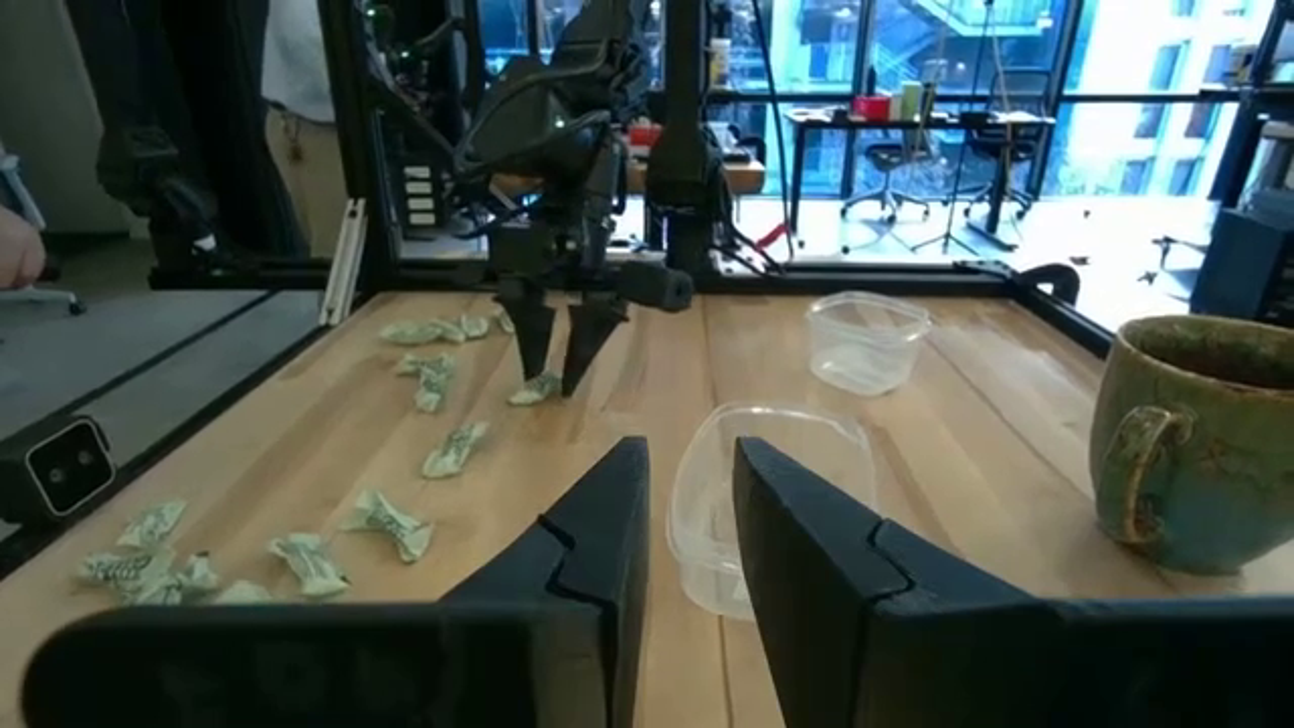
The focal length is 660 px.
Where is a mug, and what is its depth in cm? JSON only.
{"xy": [1193, 423], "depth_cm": 29.1}
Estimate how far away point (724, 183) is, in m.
0.708
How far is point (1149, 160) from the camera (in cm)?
389.6
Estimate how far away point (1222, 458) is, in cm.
29.2
